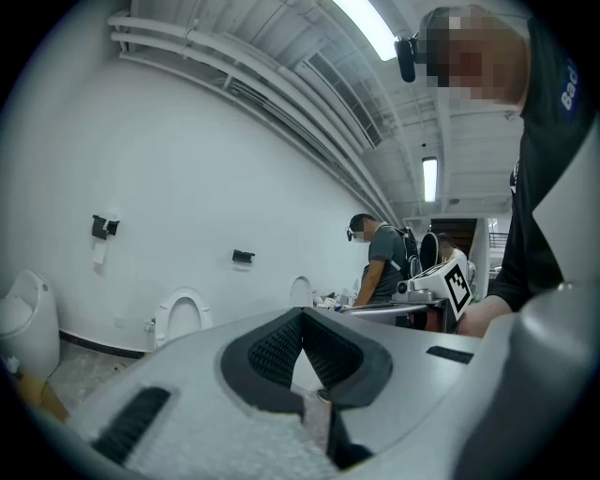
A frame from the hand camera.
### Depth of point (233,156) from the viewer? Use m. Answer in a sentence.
Point (233,156) sits 1.07 metres from the camera.

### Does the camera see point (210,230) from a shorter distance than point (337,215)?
yes

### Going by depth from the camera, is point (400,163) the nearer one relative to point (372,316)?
no

